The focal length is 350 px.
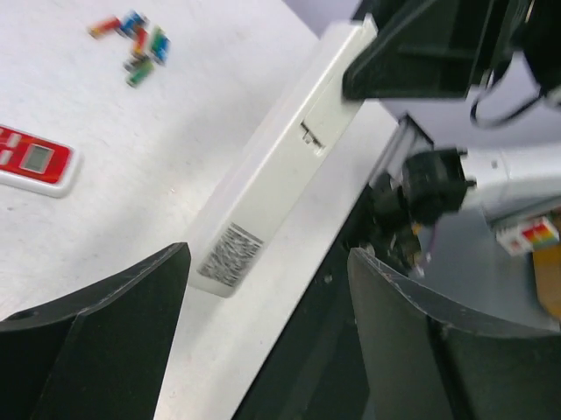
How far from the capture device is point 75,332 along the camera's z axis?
0.230ft

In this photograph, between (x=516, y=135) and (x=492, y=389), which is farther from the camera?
(x=516, y=135)

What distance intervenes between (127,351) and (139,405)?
21 millimetres

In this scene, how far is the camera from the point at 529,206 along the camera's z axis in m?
0.69

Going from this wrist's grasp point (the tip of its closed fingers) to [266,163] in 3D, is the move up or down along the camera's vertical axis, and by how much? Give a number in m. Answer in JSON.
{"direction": "up", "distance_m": 0.040}

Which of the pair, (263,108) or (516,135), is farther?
(516,135)

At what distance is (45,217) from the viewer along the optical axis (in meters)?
0.30

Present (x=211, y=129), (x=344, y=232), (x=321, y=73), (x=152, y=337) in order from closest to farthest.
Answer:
1. (x=152, y=337)
2. (x=321, y=73)
3. (x=211, y=129)
4. (x=344, y=232)

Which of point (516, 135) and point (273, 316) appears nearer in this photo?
point (273, 316)

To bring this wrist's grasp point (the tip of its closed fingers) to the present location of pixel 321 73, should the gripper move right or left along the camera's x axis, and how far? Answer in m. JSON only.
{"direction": "right", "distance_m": 0.025}

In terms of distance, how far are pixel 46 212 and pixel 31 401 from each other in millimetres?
297

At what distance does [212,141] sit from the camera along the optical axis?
1.439ft

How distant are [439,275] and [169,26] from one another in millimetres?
570

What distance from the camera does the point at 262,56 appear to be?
56.3 centimetres

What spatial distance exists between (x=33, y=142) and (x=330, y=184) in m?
0.37

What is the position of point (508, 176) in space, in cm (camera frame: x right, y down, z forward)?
(27.3, -4.5, 40.5)

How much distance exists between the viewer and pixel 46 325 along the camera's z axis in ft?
0.21

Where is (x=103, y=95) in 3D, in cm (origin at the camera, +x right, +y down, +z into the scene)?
(-19.6, -13.3, 38.3)

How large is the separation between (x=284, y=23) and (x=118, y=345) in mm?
674

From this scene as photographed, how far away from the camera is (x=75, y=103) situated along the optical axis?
1.187 ft

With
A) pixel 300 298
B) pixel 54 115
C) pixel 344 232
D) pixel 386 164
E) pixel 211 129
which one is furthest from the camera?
pixel 386 164

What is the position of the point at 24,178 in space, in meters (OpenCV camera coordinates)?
(-0.219, -0.030, 0.295)

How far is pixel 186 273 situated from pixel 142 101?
328mm

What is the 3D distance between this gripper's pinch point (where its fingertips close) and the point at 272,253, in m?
0.27

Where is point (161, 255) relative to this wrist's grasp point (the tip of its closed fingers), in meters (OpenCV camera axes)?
(-0.039, -0.002, -0.020)

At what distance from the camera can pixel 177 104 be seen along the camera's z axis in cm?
43.2

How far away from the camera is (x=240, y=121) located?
0.48 m
